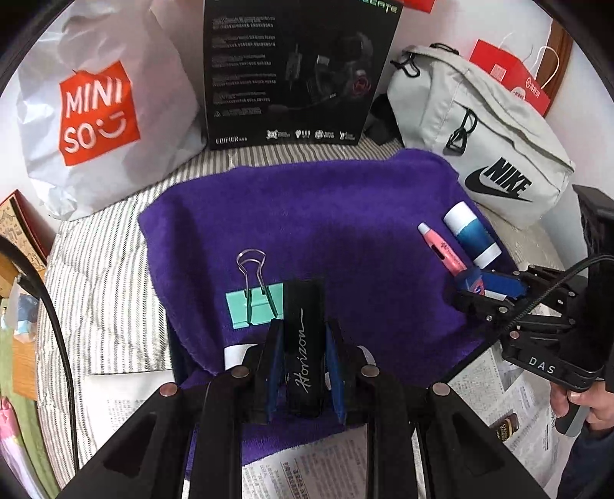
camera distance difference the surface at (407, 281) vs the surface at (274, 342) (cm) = 9.7
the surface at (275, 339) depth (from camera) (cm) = 10.1
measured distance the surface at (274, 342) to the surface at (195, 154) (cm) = 25.8
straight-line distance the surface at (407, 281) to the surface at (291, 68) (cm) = 25.2
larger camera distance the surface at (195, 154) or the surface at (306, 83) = surface at (195, 154)
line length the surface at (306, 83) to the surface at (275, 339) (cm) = 26.6
